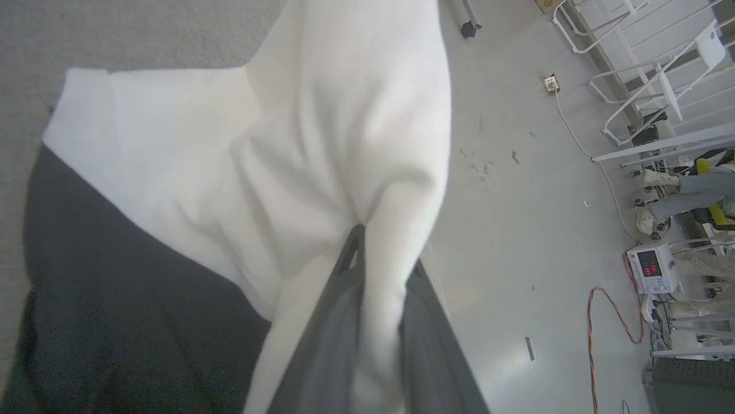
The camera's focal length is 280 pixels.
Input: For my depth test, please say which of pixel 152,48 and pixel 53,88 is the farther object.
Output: pixel 152,48
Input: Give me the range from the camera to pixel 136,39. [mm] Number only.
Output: 147
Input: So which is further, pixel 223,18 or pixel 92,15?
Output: pixel 223,18
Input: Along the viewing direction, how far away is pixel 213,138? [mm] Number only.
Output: 141
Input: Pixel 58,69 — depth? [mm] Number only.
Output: 121
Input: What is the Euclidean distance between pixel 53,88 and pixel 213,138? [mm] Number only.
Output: 70
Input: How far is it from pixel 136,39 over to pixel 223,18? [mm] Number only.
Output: 58
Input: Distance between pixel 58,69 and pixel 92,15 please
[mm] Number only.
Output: 39
